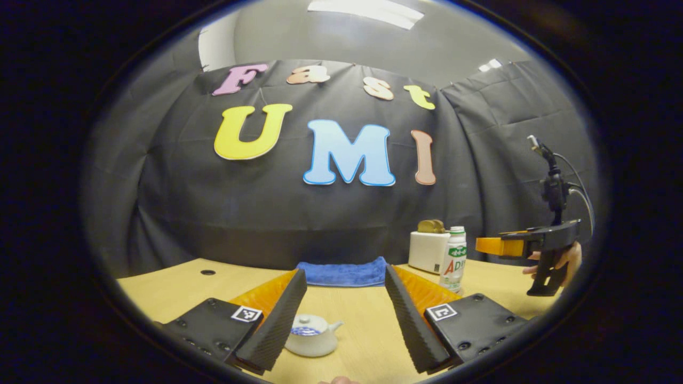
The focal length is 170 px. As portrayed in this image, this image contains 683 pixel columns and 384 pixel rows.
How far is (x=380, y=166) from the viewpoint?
27.97 inches

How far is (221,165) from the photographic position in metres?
0.582

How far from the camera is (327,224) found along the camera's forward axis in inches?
24.97

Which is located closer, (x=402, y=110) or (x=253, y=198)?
(x=253, y=198)

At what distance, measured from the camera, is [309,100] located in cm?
71.2

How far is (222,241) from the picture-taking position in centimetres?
55.4

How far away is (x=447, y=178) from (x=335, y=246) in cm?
70.1

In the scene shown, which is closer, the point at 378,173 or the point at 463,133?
the point at 378,173

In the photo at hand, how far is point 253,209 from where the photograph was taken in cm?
58.9

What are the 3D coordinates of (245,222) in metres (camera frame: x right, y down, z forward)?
(-0.377, 0.113, 0.575)

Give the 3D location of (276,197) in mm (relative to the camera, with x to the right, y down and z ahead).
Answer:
(-251, 3, 613)

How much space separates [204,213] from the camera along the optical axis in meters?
0.541

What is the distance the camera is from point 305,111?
0.696 metres

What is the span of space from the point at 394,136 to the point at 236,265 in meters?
0.995

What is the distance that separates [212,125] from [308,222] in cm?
74.1

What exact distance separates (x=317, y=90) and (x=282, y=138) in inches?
15.22

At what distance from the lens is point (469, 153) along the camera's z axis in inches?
30.80

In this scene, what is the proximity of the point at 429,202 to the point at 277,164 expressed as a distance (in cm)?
70.7

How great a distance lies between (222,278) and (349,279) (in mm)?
446

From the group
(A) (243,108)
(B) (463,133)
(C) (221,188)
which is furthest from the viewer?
(B) (463,133)

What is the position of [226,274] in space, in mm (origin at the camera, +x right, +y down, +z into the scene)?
(-433, 330, 460)

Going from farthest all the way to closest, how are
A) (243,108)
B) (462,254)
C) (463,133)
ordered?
(463,133)
(243,108)
(462,254)
